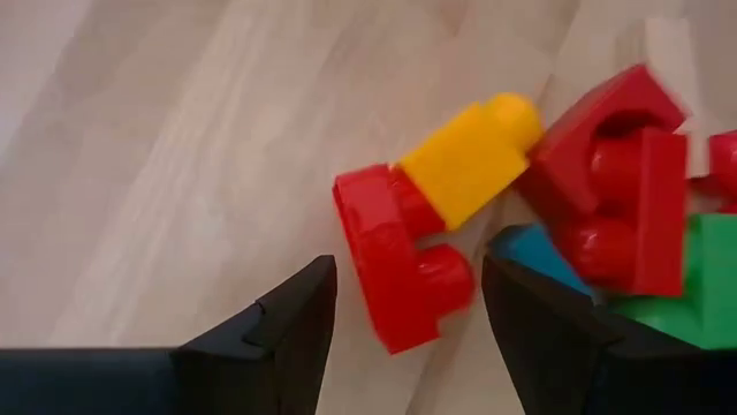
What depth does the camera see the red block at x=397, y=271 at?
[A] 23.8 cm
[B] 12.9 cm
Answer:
[B] 12.9 cm
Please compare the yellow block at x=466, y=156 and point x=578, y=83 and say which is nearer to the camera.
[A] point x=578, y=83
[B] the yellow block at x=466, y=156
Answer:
[B] the yellow block at x=466, y=156
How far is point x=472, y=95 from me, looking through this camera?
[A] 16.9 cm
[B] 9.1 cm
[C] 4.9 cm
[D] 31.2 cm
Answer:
[A] 16.9 cm
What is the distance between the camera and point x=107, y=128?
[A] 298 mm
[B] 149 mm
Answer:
[B] 149 mm
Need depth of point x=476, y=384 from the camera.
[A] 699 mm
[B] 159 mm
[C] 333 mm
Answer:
[B] 159 mm
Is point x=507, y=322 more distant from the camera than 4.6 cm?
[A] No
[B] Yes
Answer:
[B] Yes
